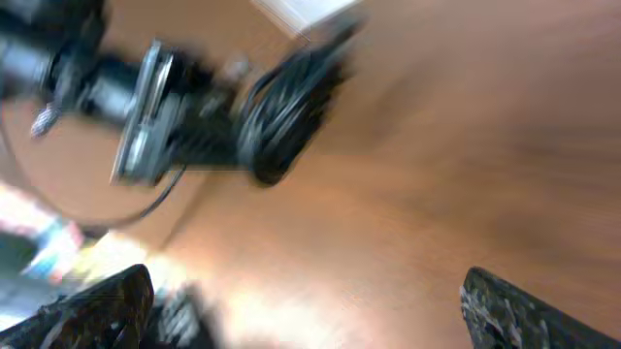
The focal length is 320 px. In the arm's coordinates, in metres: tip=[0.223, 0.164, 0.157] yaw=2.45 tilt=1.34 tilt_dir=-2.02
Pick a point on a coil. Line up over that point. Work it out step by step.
Coil: at (286, 111)
Spot straight below the gripper: below the image
Offset right in the image ≈ -0.019 m
Offset up in the image ≈ 0.119 m
Image right, in the arm's axes = (cos(yaw), sin(yaw)) = (cos(2.45), sin(2.45)) = (-0.770, 0.638)
Image up, in the arm's axes = (-sin(yaw), cos(yaw)) = (-0.638, -0.770)
Move = offset right * image right + offset up * image up = -0.019 * (-0.770, 0.638) + 0.119 * (-0.638, -0.770) = (-0.061, -0.104) m
Goal = tip + move = (0.223, 0.164) + (-0.061, -0.104) = (0.162, 0.060) m
Length of the move = sqrt((-0.061)^2 + (-0.104)^2) = 0.121 m
Already lined up (within 0.02 m)? 0.121 >= 0.02, so no
